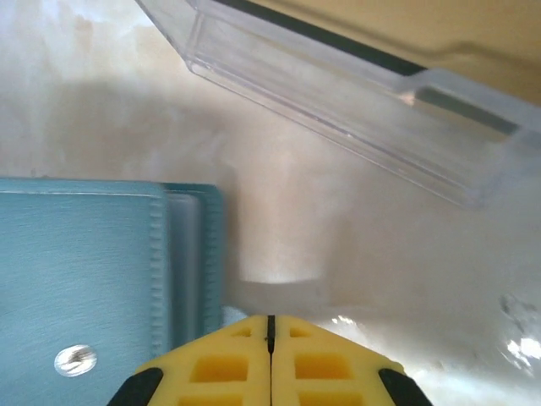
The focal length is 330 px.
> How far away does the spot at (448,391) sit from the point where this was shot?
It's 3.9 in away.
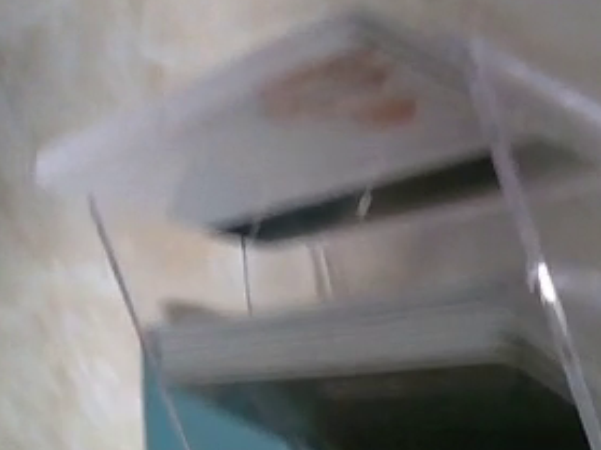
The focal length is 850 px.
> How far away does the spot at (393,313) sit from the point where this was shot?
It's 4.9 in away.
